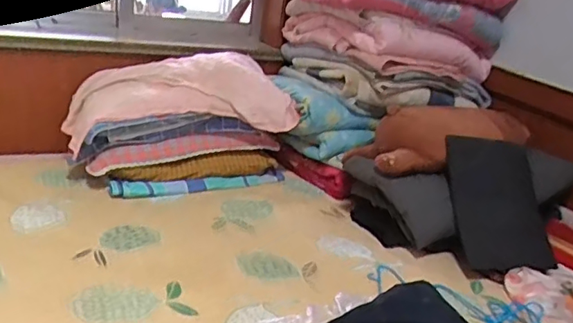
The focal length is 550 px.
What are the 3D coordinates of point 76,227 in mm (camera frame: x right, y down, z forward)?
(-495, 154, 1294)

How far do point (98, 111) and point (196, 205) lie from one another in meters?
0.36

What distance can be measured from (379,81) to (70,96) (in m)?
0.94

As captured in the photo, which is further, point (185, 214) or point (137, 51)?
point (137, 51)

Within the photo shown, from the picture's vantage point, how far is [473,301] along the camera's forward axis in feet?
3.95

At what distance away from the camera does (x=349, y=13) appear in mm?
1644

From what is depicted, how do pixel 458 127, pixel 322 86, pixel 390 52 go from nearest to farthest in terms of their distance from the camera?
pixel 458 127 < pixel 390 52 < pixel 322 86

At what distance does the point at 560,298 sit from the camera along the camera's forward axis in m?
1.15

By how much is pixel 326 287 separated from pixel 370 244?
0.26m

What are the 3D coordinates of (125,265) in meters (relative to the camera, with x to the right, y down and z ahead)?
(-0.344, 0.221, 1.173)

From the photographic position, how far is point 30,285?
105.9 centimetres

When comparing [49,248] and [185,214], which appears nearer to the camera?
[49,248]

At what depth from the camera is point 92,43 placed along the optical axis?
1.68m

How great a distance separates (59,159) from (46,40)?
1.155 ft

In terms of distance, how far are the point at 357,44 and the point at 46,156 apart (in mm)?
1007

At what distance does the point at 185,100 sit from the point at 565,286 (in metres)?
1.06

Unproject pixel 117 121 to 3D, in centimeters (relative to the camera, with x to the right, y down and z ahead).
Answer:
(-44.3, -10.4, 143.9)

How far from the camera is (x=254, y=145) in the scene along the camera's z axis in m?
1.67

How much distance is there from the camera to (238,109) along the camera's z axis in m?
1.58

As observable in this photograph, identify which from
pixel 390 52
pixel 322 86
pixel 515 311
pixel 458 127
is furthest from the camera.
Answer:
pixel 322 86

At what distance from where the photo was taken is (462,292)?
4.118 ft

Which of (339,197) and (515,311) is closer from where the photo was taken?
(515,311)

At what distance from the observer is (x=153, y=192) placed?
1.51m
